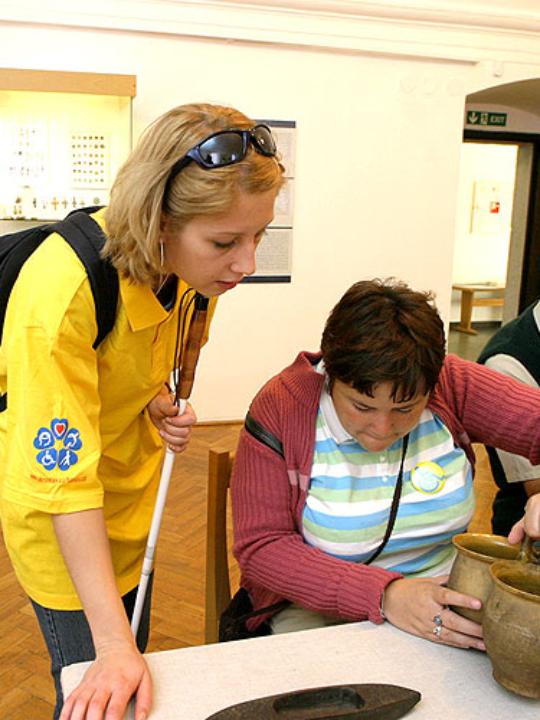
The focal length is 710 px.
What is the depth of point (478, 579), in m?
1.050
